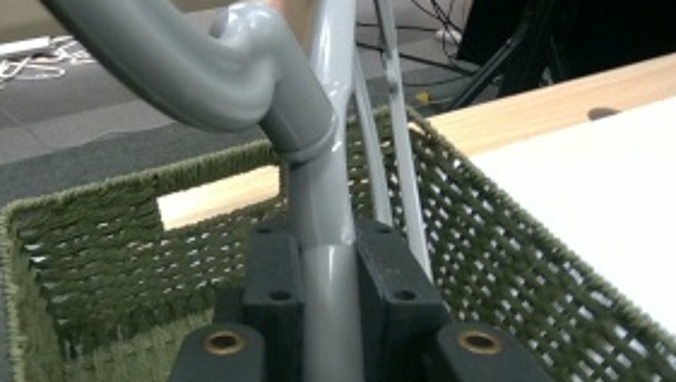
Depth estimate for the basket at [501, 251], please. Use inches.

roughly 12.0 in

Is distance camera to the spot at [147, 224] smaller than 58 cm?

yes

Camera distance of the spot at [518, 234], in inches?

roughly 11.5 in

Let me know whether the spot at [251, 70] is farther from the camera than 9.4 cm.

no

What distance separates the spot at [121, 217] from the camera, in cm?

roughly 29.2 cm

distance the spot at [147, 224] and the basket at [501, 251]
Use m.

roughly 0.207 m

